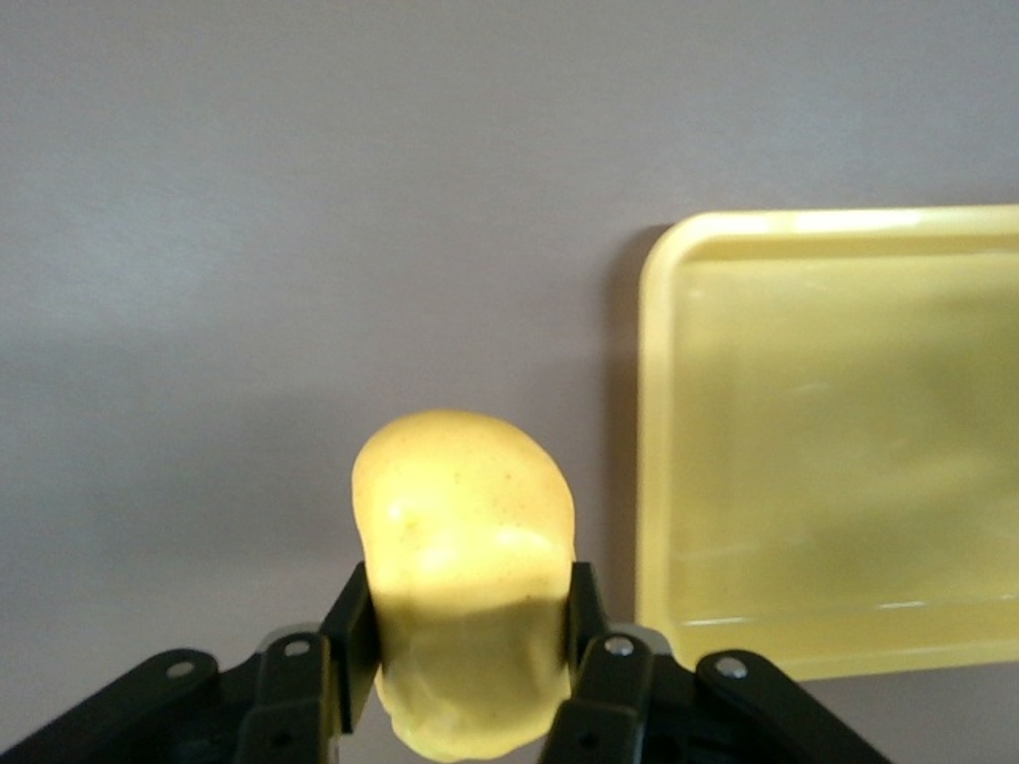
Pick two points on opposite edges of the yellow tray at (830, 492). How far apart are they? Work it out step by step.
Actual size ≈ 25.9 cm
Opposite edges: (827, 212), (827, 675)
Size in the image = 675 - 212 = 463 px
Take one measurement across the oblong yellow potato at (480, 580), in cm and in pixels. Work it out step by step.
Actual size ≈ 4.6 cm
Opposite edges: (373, 595), (570, 569)
Size in the image = sqrt((570 - 373)^2 + (595 - 569)^2) = 199 px
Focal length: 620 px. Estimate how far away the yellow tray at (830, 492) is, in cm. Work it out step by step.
Depth = focal length * actual size / size in the image = 620 * 25.9 / 463 = 34.7 cm
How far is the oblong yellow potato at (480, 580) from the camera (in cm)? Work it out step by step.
Depth = focal length * actual size / size in the image = 620 * 4.6 / 199 = 14.3 cm
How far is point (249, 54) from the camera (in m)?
0.289
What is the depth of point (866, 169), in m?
0.320
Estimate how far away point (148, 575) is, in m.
0.334
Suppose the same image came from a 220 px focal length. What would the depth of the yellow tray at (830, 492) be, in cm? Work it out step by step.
Depth = focal length * actual size / size in the image = 220 * 25.9 / 463 = 12.3 cm
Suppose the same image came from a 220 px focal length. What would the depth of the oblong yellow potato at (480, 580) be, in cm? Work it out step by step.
Depth = focal length * actual size / size in the image = 220 * 4.6 / 199 = 5.1 cm
